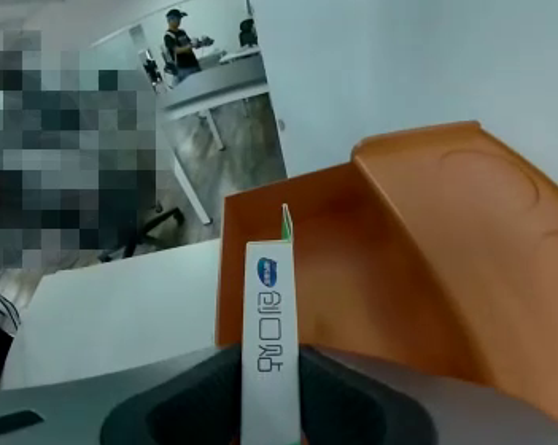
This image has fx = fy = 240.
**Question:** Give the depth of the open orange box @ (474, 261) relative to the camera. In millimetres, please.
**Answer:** 118 millimetres.

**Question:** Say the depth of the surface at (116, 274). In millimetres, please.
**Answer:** 270 millimetres.

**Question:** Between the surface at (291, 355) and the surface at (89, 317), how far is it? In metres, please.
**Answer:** 0.271 metres.

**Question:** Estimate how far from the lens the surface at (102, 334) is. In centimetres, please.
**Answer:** 21.0 centimetres.

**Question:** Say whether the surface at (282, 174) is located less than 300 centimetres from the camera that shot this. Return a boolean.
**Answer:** True

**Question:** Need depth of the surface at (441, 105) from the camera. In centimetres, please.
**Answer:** 26.1 centimetres.

